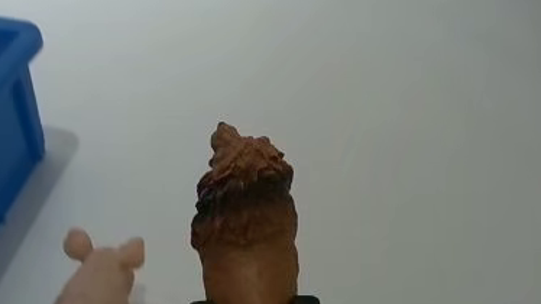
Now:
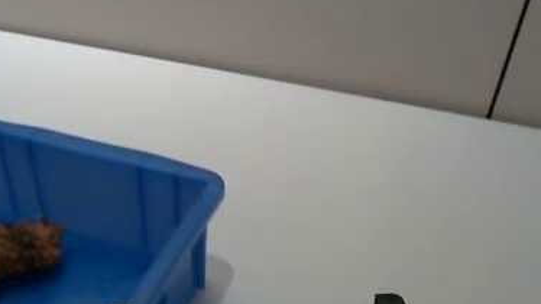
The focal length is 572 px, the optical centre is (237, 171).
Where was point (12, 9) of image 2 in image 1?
out of view
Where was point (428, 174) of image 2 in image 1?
[292, 30]
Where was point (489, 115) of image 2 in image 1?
out of view
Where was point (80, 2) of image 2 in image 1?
out of view
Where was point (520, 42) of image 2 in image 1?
out of view
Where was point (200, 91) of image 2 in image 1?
out of view
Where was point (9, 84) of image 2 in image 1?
out of view
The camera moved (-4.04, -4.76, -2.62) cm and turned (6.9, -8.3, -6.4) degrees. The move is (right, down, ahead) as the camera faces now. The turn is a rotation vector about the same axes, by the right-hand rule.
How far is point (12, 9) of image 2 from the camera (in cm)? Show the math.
Same point in image 1: out of view, so can't triangulate
Depth by eye ≈ 62.9 cm
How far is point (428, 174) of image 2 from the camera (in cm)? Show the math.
Same point in image 1: (292, 30)
Lens distortion: small
Without the rotation = (292, 30) rotated by (-6.9, 8.3, 6.4) degrees = (387, 110)
Parallax in y = 110 − 174 = -64 px
Pixels from centre = 110 − 171 = -61 px
Depth = (focal length × move down − pixels from centre × move ahead) ÷ parallax = (572 × (-4.76) − (-61) × (-2.62)) ÷ (-64) = (-2722.72 − 159.82) ÷ (-64) = -2882.54 ÷ (-64) = 45.0 cm
